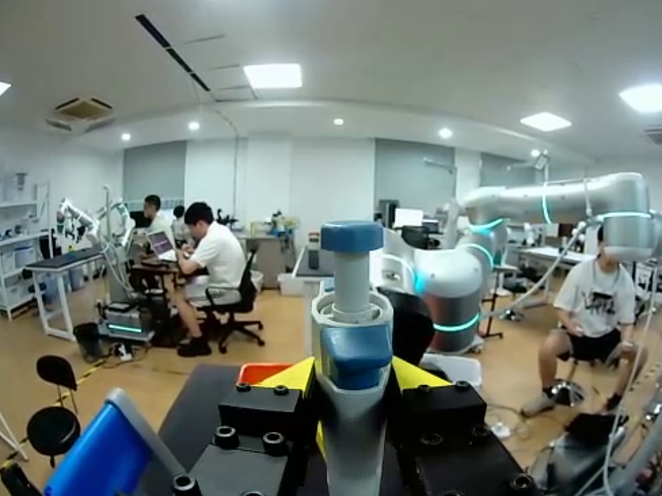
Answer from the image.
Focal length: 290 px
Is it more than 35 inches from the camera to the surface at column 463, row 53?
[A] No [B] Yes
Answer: B
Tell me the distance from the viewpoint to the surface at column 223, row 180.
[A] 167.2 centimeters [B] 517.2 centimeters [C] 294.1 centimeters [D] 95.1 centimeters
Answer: B
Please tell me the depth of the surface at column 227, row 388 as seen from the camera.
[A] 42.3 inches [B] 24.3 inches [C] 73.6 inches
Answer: B
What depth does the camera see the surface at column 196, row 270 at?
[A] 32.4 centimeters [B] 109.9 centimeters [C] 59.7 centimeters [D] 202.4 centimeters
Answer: D
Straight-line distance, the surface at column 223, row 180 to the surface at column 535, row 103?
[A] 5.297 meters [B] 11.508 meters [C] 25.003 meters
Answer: A
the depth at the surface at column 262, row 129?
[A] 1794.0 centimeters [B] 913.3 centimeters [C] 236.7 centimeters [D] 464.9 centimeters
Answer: D
